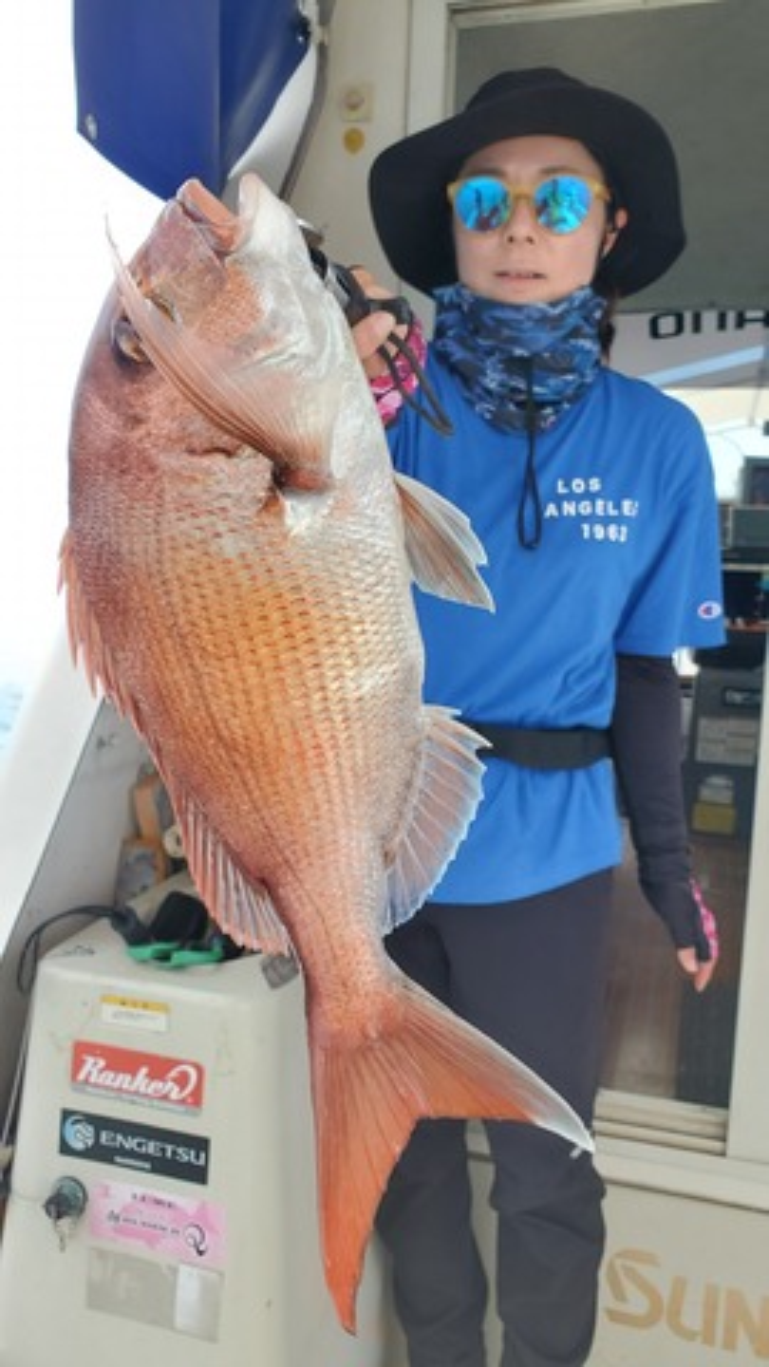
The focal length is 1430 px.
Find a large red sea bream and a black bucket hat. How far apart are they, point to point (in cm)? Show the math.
Large red sea bream: pixel (286, 664), depth: about 92.3 cm
Black bucket hat: pixel (525, 115), depth: about 122.0 cm
Gap across the image: about 50.9 cm
Depth gap = 122.0 - 92.3 = 29.7 cm
Distance = sqrt(gap across the image^2 + depth gap^2) = sqrt(50.9^2 + 29.7^2) = 58.9 cm
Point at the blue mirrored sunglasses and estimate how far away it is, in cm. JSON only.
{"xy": [542, 197], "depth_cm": 121.8}
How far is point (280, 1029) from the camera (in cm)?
142.7
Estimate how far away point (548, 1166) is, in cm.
135.6
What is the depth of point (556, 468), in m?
1.29
